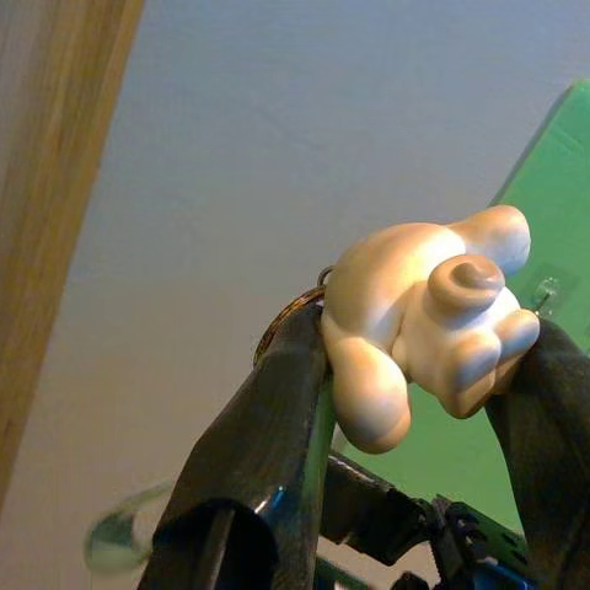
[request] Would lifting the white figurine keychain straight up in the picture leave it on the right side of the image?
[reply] yes
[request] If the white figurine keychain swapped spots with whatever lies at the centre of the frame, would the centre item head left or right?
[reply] right
